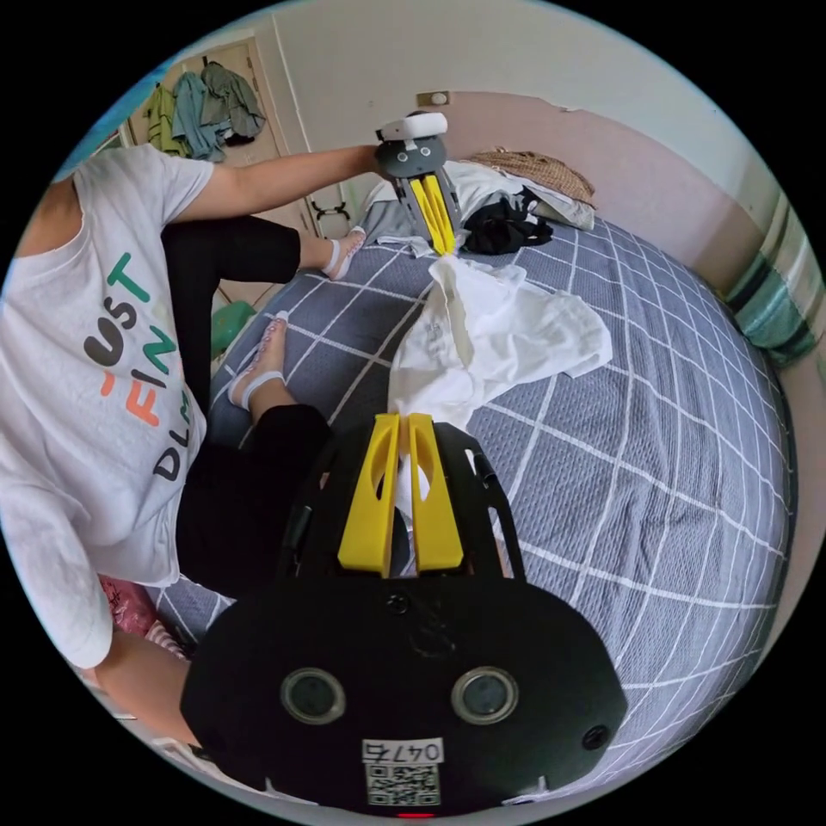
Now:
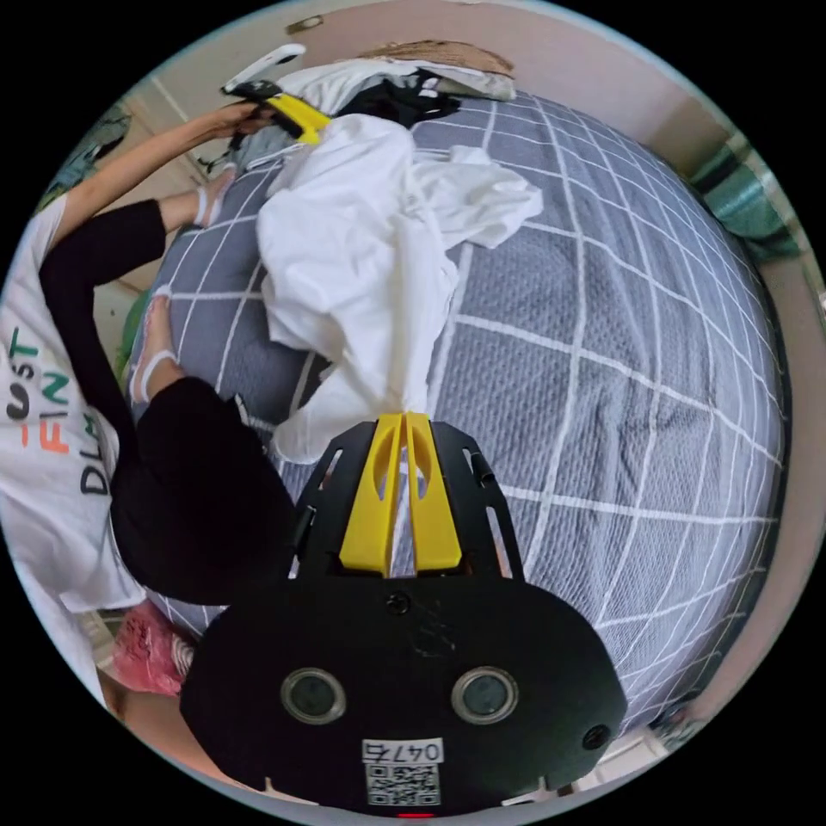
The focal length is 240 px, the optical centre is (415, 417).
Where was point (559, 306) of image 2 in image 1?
[610, 428]
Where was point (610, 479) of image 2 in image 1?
[631, 561]
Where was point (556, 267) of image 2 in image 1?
[611, 398]
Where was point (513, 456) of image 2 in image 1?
[565, 534]
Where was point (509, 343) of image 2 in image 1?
[573, 451]
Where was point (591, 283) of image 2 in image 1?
[634, 412]
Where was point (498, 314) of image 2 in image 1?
[568, 429]
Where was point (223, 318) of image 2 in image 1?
[345, 369]
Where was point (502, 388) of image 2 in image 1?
[564, 483]
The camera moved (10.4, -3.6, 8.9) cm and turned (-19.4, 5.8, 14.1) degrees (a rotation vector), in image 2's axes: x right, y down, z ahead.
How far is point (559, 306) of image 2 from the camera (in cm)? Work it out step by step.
In image 1: (610, 428)
Lens distortion: too large to triangulate
Depth by eye ≈ 25.7 cm
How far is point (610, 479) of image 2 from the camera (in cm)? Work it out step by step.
In image 1: (631, 561)
Lens distortion: too large to triangulate
Depth by eye ≈ 24.2 cm
